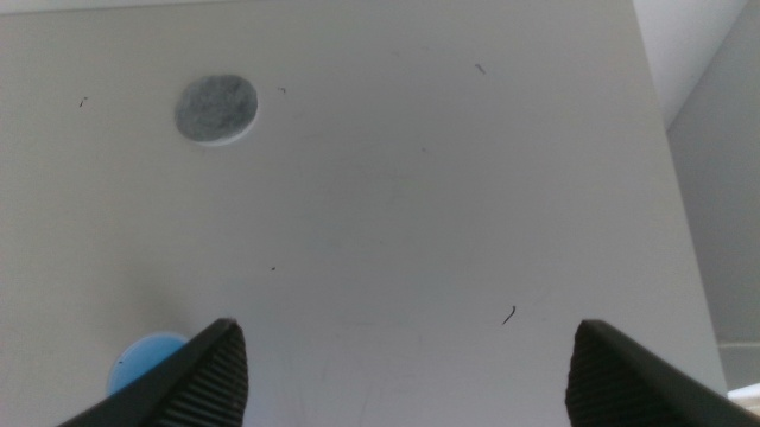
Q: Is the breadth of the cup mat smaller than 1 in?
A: no
